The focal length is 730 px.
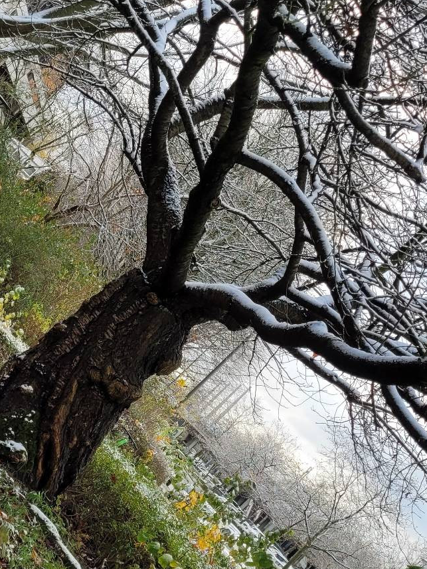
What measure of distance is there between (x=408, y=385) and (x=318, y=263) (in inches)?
67.8

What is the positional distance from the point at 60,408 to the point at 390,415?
2767 millimetres

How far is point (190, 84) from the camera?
651 centimetres

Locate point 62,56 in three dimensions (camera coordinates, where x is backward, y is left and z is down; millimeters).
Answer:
(-8583, 1818, -2725)

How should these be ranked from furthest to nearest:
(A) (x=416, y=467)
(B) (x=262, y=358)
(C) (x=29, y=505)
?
(B) (x=262, y=358) → (C) (x=29, y=505) → (A) (x=416, y=467)

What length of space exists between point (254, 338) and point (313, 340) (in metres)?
2.64

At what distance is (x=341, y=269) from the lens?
196 inches

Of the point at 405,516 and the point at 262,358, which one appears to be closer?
the point at 405,516

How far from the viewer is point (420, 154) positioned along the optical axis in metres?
4.46

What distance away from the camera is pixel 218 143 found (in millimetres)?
4911

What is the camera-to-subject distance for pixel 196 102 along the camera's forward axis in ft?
22.1

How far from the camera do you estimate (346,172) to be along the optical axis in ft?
12.0

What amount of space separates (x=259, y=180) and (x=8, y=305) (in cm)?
485

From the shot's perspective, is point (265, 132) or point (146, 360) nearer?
point (146, 360)

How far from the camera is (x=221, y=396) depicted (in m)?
41.6

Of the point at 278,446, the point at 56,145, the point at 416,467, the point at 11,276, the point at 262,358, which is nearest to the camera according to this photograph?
the point at 416,467

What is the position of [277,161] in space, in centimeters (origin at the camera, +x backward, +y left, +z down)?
(-859, -71, -141)

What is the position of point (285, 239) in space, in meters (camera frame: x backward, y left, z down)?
(-9.09, -0.84, -0.55)

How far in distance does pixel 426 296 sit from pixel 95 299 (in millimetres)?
2812

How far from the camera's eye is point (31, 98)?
1694cm

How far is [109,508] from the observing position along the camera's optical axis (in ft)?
26.6

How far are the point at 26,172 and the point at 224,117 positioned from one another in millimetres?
11095

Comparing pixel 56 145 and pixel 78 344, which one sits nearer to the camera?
pixel 78 344
